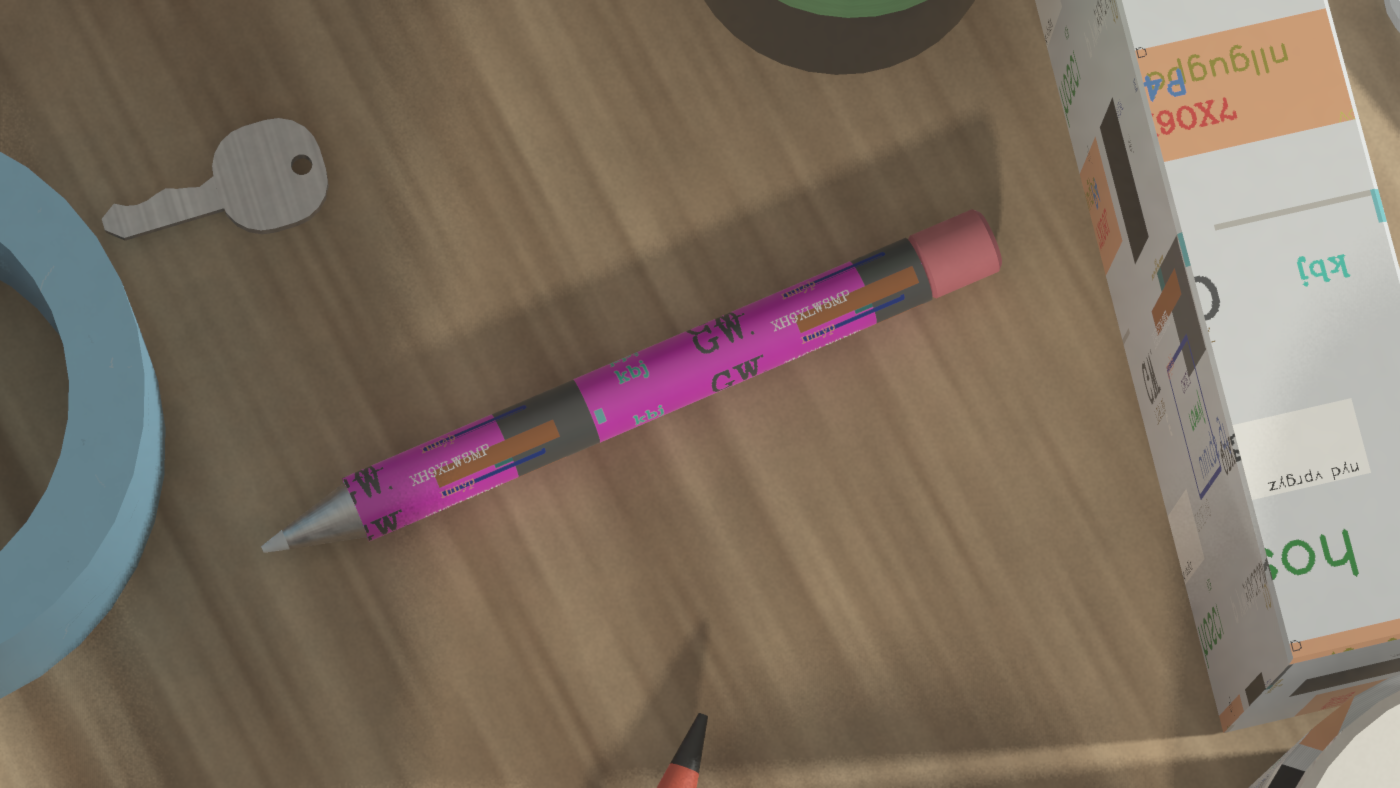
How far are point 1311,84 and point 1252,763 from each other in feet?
0.450

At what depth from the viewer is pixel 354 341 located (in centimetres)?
94.7

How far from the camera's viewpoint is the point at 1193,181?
866 mm

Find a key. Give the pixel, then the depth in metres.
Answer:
(240, 186), 0.948 metres

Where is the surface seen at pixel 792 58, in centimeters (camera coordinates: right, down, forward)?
(1.7, -6.3, 95.3)

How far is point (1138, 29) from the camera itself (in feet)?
2.859

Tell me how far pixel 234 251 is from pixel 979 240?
13.9 centimetres

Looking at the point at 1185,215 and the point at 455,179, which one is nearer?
the point at 1185,215

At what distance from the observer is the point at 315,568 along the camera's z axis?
93.8 cm

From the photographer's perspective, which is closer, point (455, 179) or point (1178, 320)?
point (1178, 320)

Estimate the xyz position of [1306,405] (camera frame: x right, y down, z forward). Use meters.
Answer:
(0.102, 0.002, 0.859)

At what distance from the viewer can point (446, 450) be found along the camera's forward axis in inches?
36.63

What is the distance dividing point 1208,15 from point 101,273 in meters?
0.200

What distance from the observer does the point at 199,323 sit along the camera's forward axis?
946mm

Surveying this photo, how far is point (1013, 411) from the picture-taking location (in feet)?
3.108

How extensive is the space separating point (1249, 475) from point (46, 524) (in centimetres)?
21.0

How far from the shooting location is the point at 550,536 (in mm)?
940
